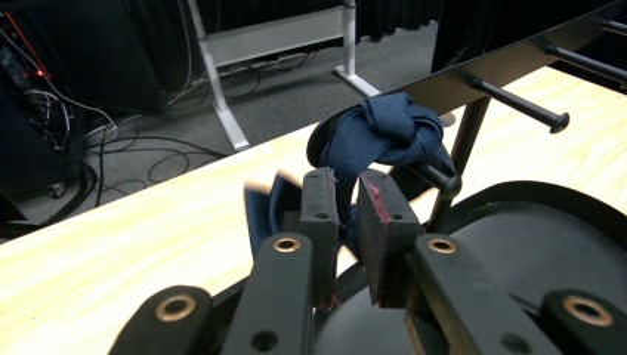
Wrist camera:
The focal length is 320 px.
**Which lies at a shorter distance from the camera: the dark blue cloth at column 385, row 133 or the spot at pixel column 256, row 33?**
dark blue cloth at column 385, row 133

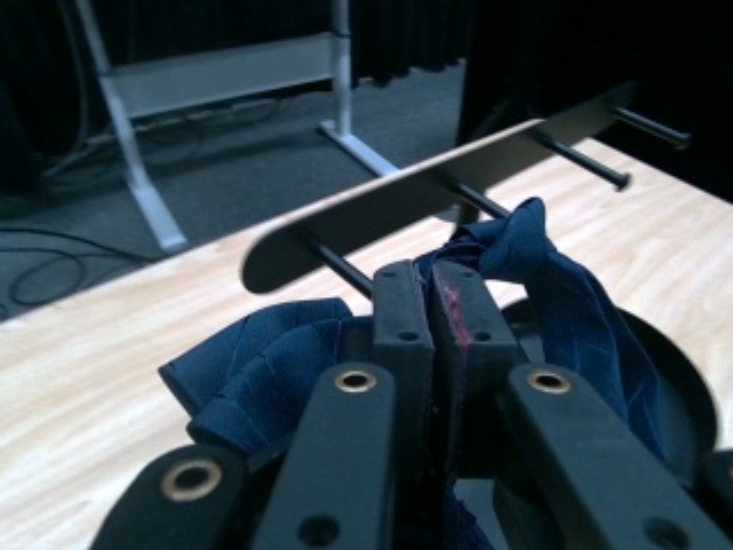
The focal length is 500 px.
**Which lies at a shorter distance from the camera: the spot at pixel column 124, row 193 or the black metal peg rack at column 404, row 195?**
black metal peg rack at column 404, row 195

